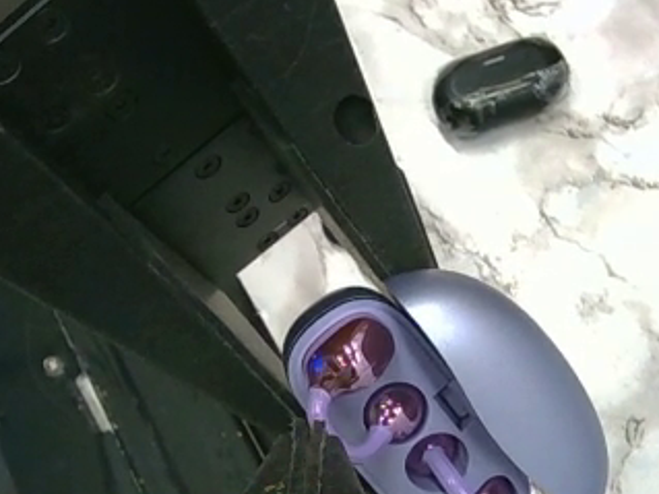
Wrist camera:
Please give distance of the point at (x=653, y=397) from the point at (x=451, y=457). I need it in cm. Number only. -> 23.2
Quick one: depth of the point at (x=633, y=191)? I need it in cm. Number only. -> 39.3
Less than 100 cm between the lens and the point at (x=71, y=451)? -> Yes
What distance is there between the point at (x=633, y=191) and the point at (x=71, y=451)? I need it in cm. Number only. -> 31.5
